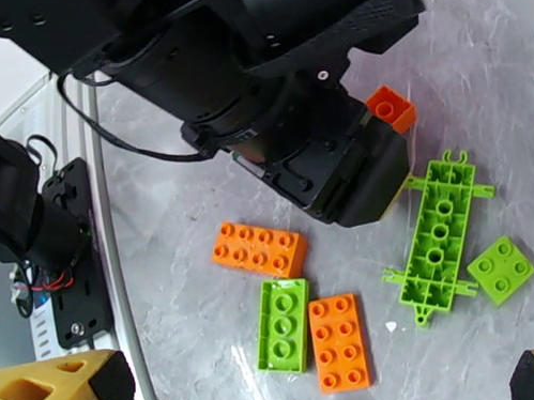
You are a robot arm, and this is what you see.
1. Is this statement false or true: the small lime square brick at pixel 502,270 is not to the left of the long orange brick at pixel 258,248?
true
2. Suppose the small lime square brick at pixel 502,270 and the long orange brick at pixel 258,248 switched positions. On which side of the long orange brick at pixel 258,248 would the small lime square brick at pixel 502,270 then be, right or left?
left
